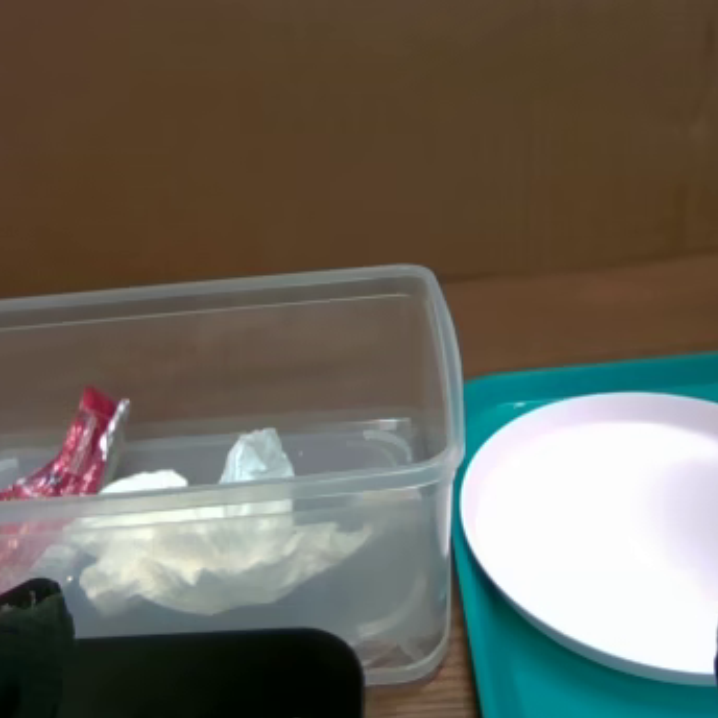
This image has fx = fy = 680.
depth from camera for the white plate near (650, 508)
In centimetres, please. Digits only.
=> 33.7
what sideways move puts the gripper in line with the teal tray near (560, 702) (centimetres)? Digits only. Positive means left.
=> -6.3
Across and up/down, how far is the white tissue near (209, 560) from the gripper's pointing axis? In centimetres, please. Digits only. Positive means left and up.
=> (6.7, -9.4)
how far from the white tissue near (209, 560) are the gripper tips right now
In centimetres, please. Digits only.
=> 16.5
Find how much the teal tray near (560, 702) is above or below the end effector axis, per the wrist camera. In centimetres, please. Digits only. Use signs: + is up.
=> -15.4
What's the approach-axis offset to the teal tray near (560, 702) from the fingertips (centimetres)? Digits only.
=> 10.8
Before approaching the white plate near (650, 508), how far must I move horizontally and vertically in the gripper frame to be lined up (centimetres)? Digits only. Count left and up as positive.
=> (-12.6, -13.5)
